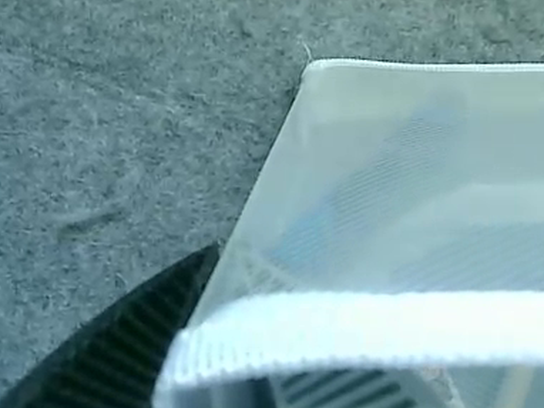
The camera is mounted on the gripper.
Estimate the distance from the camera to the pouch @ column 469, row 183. It's 264 mm away.
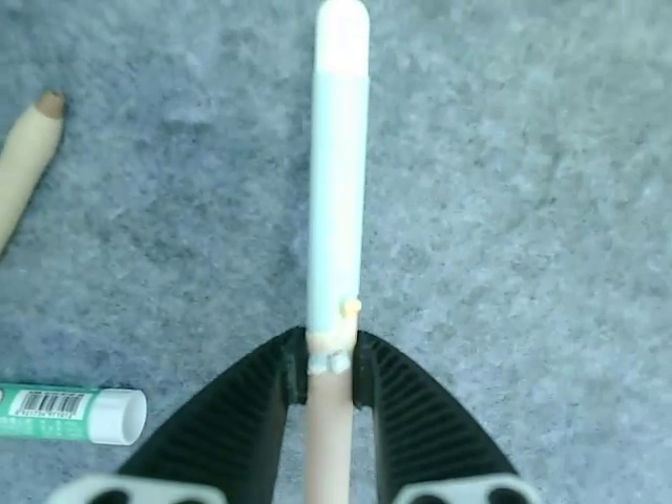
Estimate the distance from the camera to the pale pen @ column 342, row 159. It's 105 mm away.
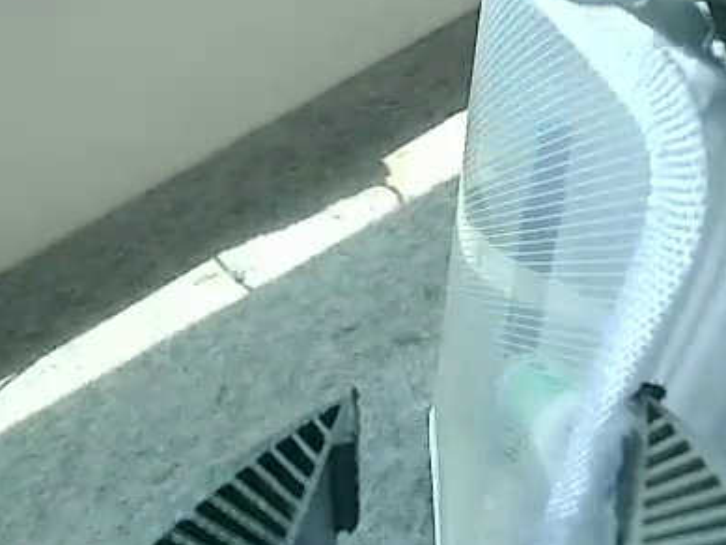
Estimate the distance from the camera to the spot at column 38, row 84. It's 473 mm away.
